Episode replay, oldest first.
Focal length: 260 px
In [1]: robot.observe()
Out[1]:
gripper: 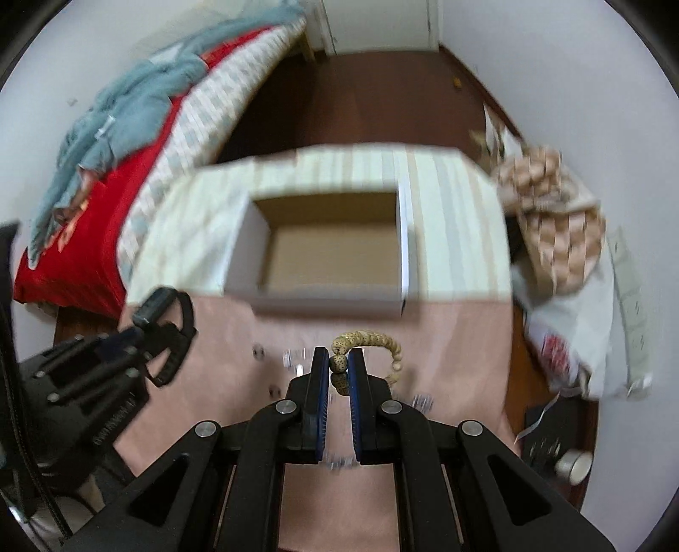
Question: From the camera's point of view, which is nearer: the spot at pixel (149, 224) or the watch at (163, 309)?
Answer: The watch at (163, 309) is closer to the camera.

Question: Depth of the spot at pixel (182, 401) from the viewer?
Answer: 28.2cm from the camera.

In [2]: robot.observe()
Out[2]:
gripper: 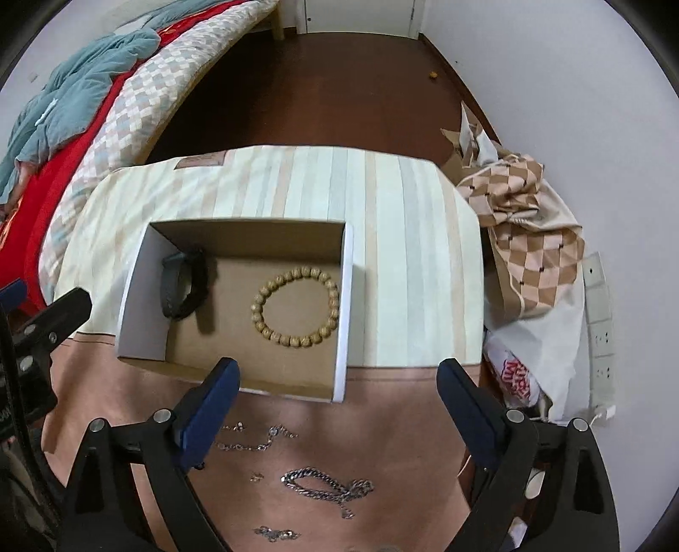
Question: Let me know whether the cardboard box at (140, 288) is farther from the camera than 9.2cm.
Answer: yes

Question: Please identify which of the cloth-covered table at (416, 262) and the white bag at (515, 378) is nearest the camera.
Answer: That would be the cloth-covered table.

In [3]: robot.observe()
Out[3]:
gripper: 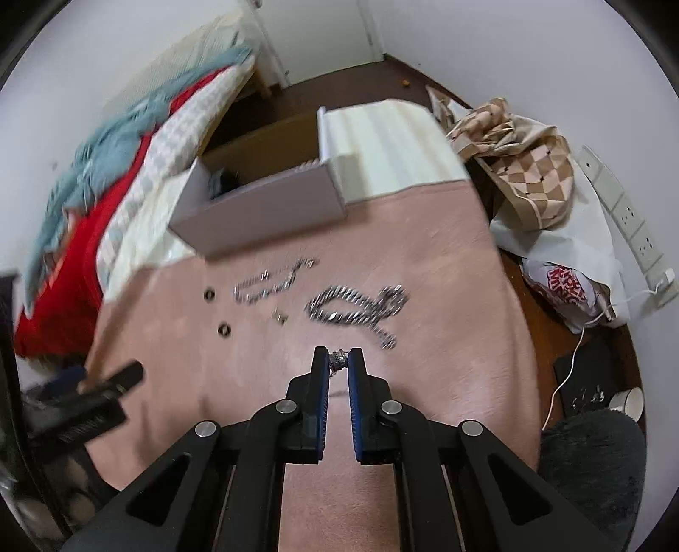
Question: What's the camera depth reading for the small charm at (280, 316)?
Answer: Roughly 22.3cm from the viewpoint.

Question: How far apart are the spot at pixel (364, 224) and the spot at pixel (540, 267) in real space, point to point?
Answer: Somewhere around 51.6cm.

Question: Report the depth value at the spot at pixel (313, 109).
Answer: That's 135.3cm.

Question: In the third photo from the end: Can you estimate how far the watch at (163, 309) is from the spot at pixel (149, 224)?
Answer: Approximately 39.5cm.

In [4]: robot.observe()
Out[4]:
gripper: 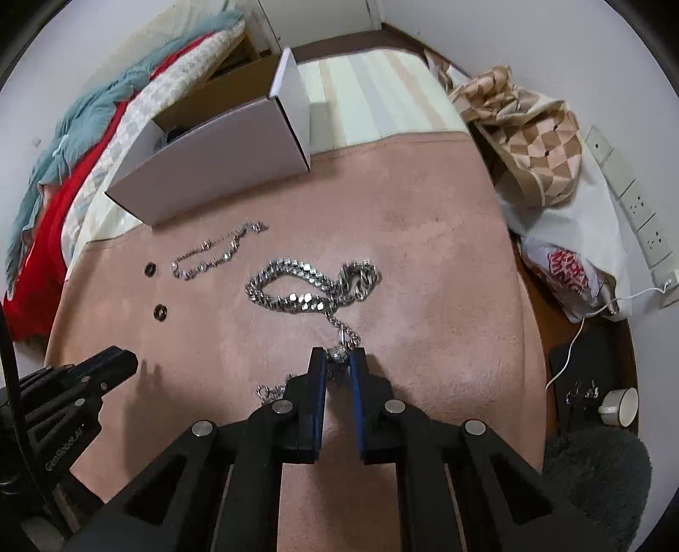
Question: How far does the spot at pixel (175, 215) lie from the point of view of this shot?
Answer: 20.8cm.

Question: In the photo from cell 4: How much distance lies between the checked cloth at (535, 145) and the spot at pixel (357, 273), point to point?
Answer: Estimated: 60.9cm.

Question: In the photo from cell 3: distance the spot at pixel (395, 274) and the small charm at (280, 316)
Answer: Straight line: 10.4cm.

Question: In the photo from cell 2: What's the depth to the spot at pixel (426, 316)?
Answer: 23.0cm or so.

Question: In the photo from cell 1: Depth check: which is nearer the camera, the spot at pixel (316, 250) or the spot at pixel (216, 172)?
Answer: Pretty sure it's the spot at pixel (316, 250).

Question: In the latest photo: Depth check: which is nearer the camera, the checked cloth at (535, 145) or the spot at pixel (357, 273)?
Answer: The spot at pixel (357, 273) sits closer.

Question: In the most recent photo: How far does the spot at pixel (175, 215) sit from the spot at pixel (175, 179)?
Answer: roughly 5.2cm

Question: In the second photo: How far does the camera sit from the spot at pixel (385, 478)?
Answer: That's 18.8cm.

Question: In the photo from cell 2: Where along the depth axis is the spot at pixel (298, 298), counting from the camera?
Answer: Approximately 23.4cm.

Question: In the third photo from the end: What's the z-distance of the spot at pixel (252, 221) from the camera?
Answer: Close to 18.2cm.

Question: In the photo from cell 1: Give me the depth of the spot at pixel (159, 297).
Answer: 14.6cm from the camera.

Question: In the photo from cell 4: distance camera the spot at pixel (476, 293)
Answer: I'd estimate 12.8cm.

